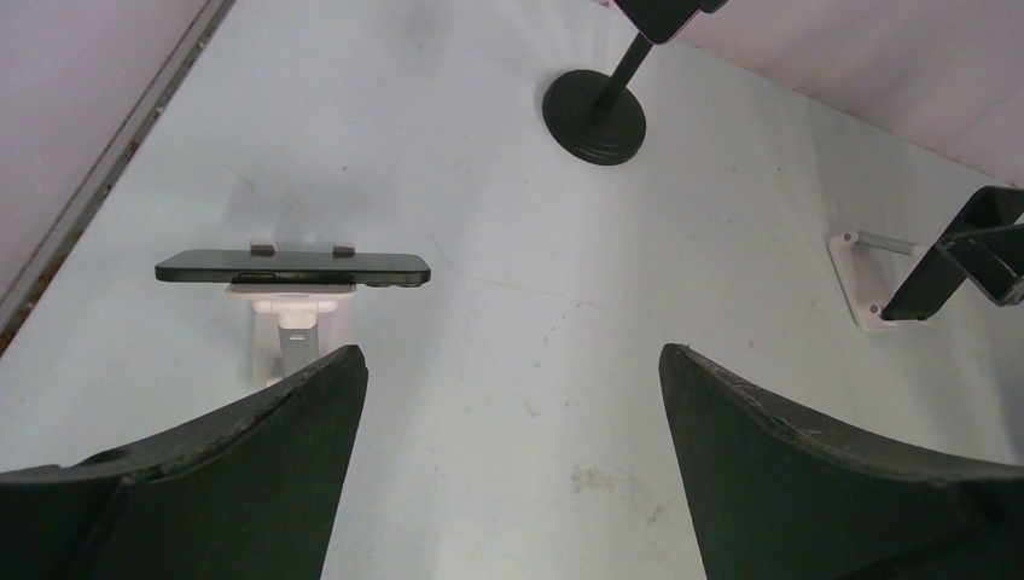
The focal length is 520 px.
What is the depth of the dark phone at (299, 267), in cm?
27.3
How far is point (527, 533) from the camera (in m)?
0.37
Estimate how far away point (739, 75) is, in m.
0.65
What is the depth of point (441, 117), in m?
0.49
